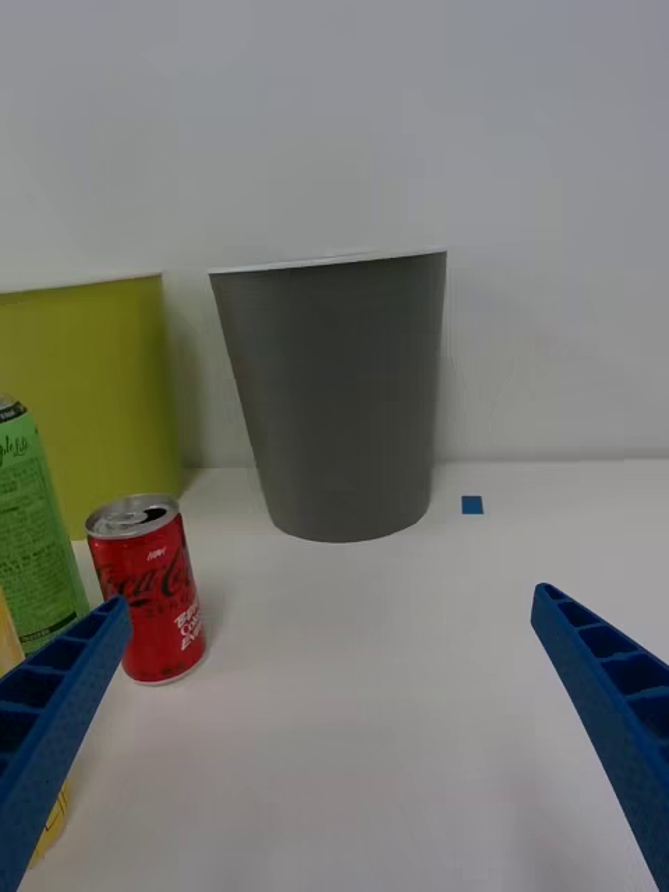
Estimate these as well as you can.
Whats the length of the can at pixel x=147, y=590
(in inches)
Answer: 4 in.
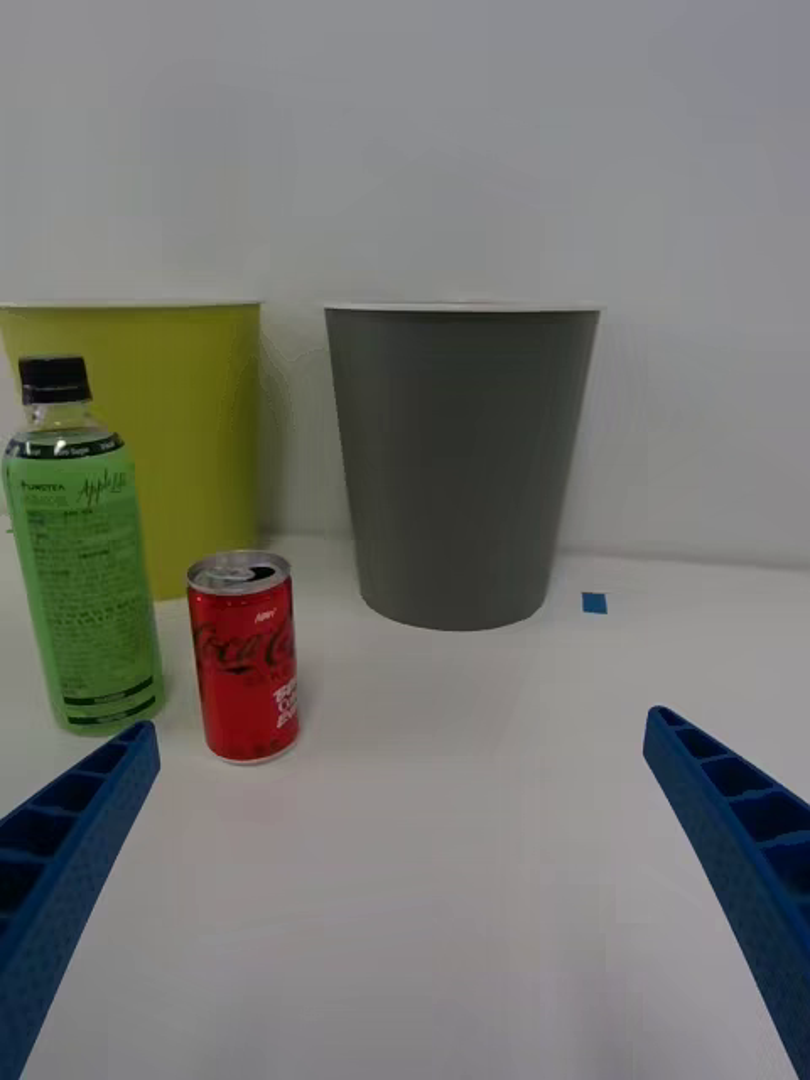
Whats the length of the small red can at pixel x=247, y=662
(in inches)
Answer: 4 in.
